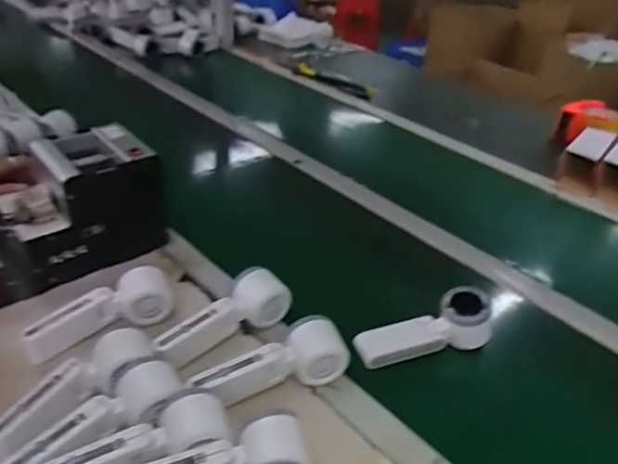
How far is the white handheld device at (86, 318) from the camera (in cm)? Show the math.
Opposite edges: (22, 339), (171, 286)
Physical size: about 17.7 cm
Size in the image = sqrt((171 - 22)^2 + (339 - 286)^2) = 158 px
Focal length: about 560 px
Depth = focal length * physical size / size in the image = 560 * 17.7 / 158 = 62.7 cm
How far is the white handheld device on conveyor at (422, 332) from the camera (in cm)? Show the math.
Opposite edges: (353, 339), (491, 313)
Physical size: about 16.8 cm
Size in the image = sqrt((491 - 353)^2 + (339 - 313)^2) = 140 px
Depth = focal length * physical size / size in the image = 560 * 16.8 / 140 = 67.2 cm
